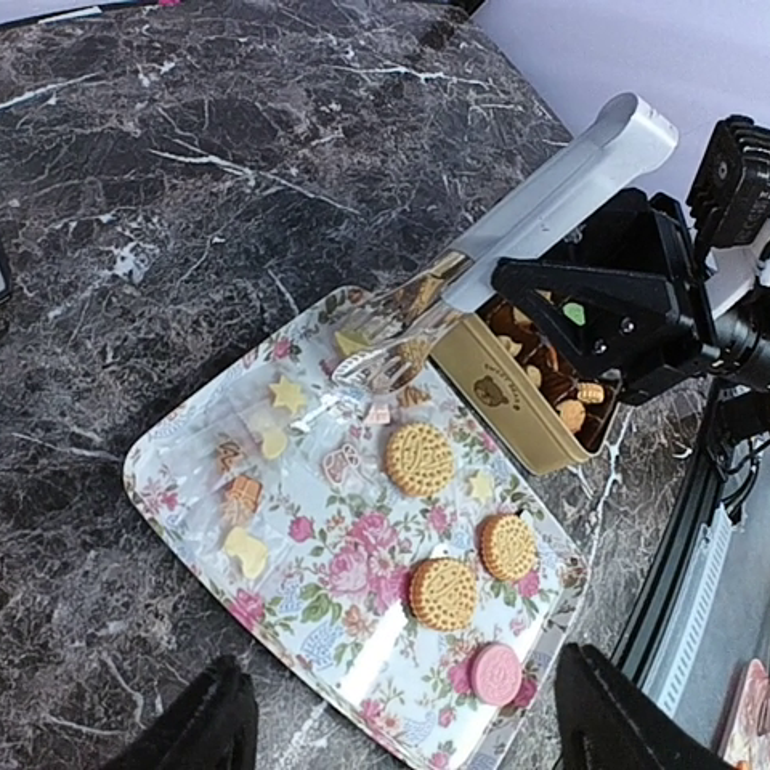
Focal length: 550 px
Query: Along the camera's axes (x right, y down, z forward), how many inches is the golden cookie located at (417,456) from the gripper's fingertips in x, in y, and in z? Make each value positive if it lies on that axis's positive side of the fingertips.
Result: (0.5, -0.4, 10.2)
